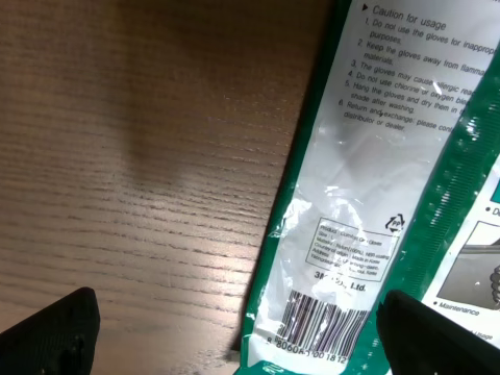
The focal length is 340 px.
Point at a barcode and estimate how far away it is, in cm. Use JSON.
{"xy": [321, 328], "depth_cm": 15.2}
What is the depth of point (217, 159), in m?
0.136
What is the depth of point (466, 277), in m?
0.141
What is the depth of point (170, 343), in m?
0.168
